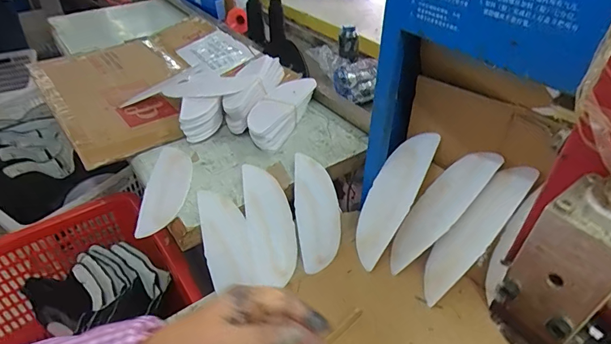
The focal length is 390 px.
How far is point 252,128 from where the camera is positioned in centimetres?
74.2

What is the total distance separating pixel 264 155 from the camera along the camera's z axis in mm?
727

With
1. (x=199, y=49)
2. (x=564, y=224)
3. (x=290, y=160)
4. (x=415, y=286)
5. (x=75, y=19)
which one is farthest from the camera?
(x=75, y=19)

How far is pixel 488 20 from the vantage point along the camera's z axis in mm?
383

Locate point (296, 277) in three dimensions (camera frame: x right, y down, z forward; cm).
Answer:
(-1.3, 15.5, 58.1)

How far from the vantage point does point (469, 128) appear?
53.9cm

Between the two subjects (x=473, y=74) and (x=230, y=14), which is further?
(x=230, y=14)

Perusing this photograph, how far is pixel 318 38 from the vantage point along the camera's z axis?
119.7 centimetres

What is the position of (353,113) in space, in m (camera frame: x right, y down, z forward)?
(0.104, -0.125, 0.842)

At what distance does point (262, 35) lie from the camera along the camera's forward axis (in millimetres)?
1170

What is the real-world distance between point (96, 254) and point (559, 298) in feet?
2.660

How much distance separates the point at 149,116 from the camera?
33.92 inches

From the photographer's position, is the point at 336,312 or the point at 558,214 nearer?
the point at 558,214

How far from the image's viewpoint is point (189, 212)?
0.620 meters

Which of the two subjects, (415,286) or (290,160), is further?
(290,160)

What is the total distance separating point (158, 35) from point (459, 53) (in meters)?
0.981

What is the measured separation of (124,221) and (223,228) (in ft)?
1.312

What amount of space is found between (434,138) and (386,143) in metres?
0.068

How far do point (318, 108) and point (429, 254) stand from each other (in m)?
0.411

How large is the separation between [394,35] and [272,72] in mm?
424

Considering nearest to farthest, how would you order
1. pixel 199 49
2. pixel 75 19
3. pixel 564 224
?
pixel 564 224 → pixel 199 49 → pixel 75 19

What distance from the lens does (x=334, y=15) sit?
3.859 feet

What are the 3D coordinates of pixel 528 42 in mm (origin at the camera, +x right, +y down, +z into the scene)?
(205, -118, 362)
